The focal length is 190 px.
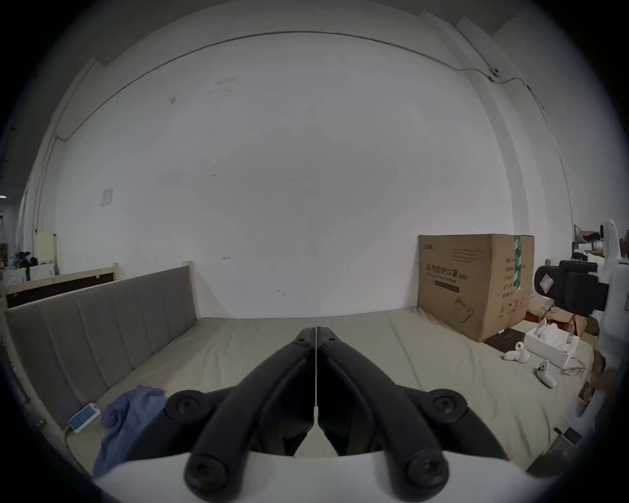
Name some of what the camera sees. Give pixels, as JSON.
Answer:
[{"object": "headboard", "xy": [102, 326]}]

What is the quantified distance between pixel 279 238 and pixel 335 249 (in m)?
0.34

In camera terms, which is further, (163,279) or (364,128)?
(364,128)

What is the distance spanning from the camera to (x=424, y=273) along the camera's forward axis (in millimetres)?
1091

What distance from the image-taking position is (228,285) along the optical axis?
1.09m

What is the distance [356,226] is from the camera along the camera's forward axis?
1.11 m

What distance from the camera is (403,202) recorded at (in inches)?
44.20

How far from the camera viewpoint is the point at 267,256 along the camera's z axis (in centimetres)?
109.3

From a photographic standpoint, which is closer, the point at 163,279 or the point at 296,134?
the point at 163,279

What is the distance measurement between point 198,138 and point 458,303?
1945mm

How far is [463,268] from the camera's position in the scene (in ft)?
2.42

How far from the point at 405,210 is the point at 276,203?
83.4cm

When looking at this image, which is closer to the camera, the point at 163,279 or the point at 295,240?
the point at 163,279

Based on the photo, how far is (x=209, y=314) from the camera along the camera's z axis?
1.09 meters

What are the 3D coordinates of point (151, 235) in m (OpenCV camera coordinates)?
(-1.215, -0.125, 1.032)

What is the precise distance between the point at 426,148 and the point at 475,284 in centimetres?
104.5

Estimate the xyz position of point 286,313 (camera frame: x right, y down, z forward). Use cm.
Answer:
(-17.7, 38.1, 111.6)

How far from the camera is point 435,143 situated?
1107 mm
